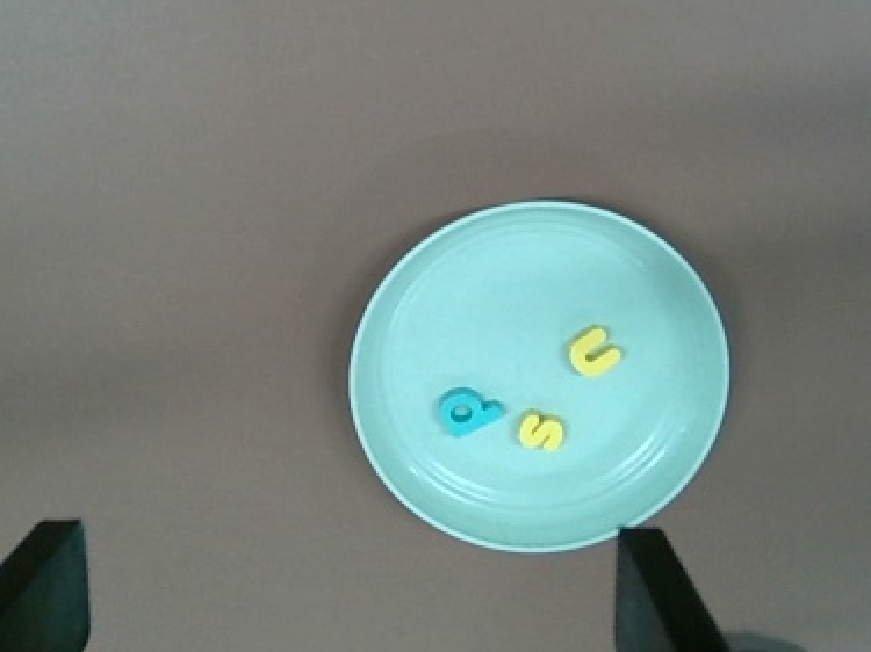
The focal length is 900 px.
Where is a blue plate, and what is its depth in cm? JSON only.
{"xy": [472, 326], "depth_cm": 48.3}
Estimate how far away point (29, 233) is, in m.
0.48
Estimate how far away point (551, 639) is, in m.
0.53
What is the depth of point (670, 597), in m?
0.12
